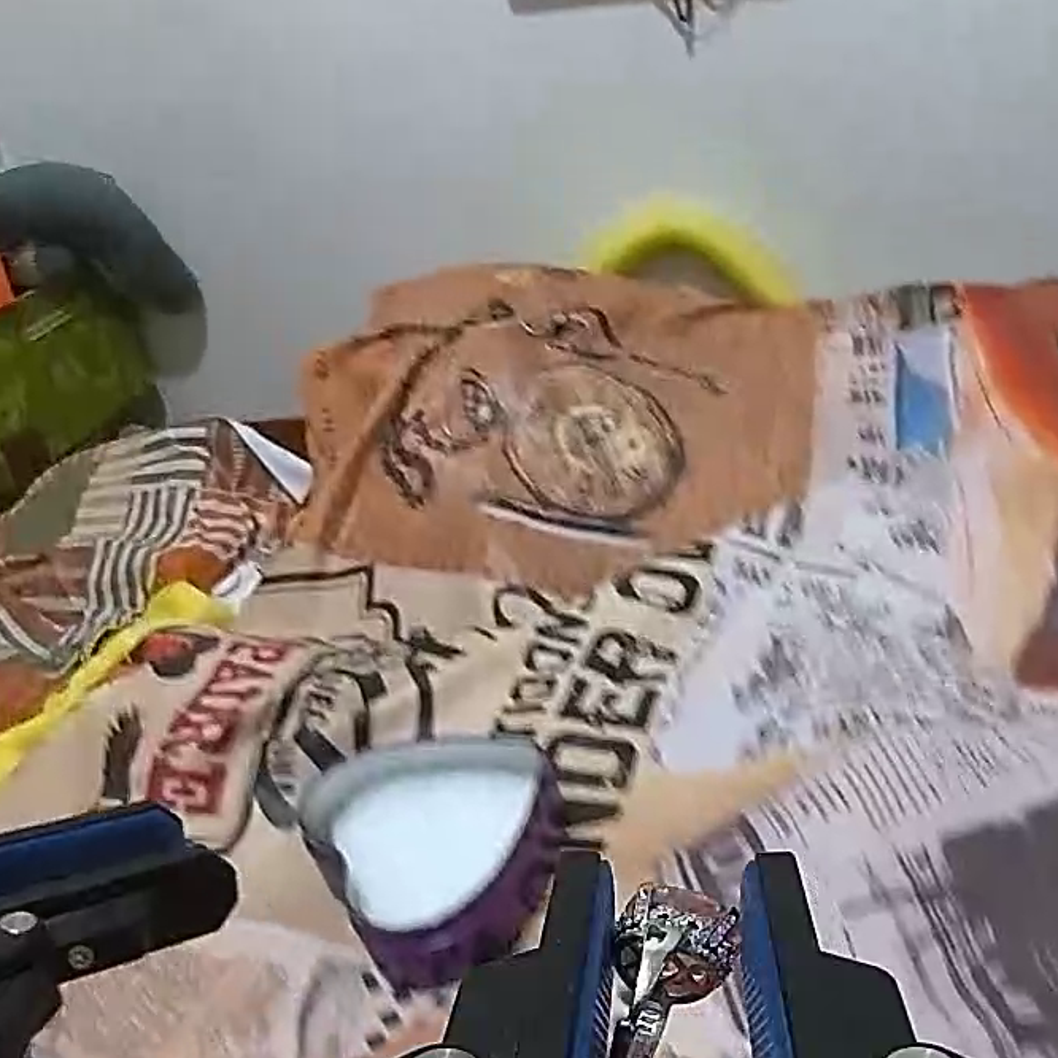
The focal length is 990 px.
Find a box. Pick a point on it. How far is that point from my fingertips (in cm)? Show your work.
Where the fingertips would meet: at (666, 914), depth ≈ 12.9 cm
Box: at (439, 850), depth ≈ 34.5 cm
Forward = object depth - fingertip depth = 34.5 - 12.9 = 21.6 cm
Right of the fingertips ≈ -8.0 cm
Down from the fingertips ≈ 3.8 cm
Distance = √(forward² + right² + down²) = √(21.6² + (-8.0)² + 3.8²) = 23.3 cm
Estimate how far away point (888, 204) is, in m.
1.30
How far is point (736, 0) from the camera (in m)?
1.15
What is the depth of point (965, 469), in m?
0.59
